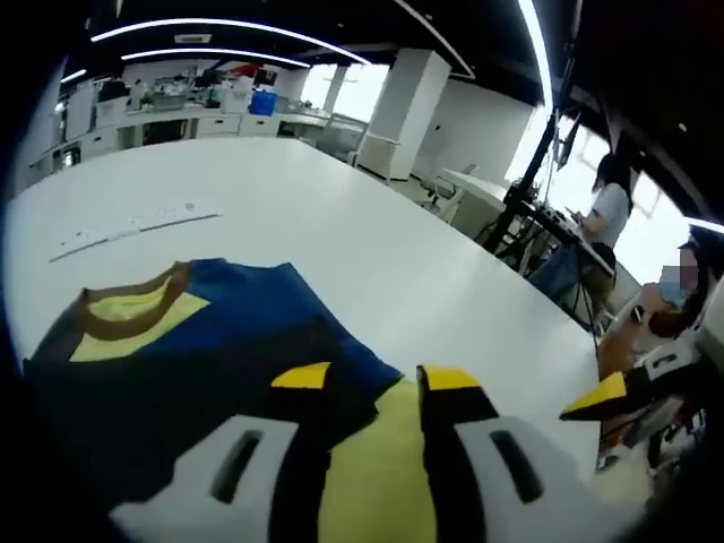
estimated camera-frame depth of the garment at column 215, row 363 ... 124 millimeters
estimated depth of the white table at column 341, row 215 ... 376 millimeters
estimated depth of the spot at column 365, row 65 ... 4433 millimeters
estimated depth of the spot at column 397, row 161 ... 4075 millimeters
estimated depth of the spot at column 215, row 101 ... 3315 millimeters
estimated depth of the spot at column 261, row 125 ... 1750 millimeters
